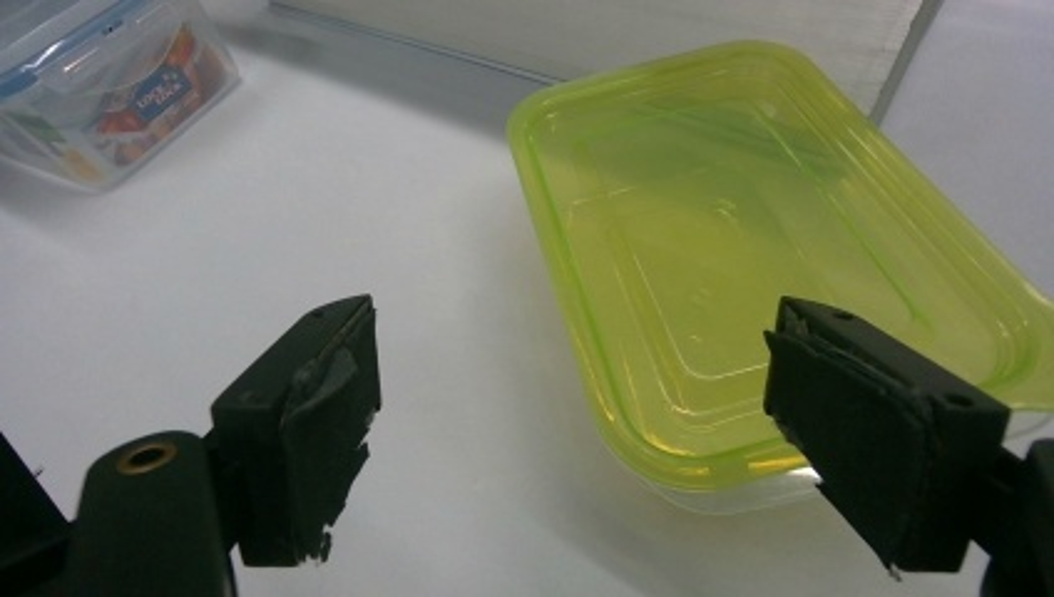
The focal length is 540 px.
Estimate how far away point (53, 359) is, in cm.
22.6
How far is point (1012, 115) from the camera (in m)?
0.227
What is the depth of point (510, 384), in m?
0.190
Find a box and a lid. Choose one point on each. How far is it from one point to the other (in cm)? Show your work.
Box: at (118, 70), depth ≈ 26.7 cm
Lid: at (722, 192), depth ≈ 21.5 cm
Gap across the image ≈ 29.1 cm
Depth gap = 26.7 - 21.5 = 5.2 cm
Total distance = sqrt(gap across the image^2 + depth gap^2) = sqrt(29.1^2 + 5.2^2) = 29.6 cm
